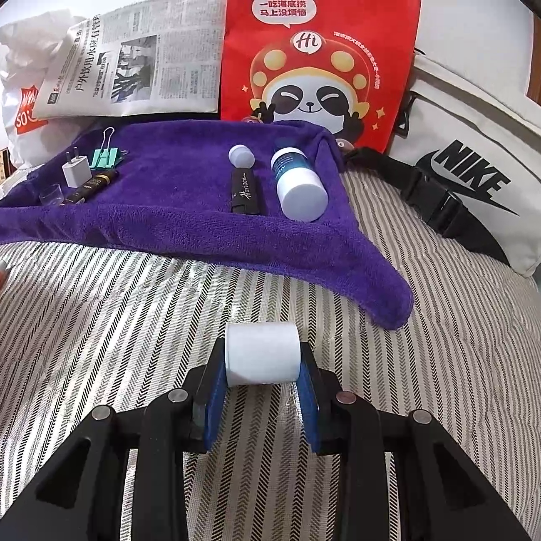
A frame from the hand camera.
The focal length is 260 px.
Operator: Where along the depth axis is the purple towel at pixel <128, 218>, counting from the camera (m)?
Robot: 0.137 m
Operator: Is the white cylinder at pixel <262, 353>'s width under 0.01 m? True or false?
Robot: False
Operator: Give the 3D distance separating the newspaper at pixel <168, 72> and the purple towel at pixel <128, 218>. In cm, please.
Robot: 26.1 cm
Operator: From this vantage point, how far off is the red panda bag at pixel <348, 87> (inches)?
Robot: 8.9 in
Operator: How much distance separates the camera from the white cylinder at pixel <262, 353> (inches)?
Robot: 4.0 in
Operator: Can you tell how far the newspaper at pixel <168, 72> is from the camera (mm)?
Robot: 235 mm
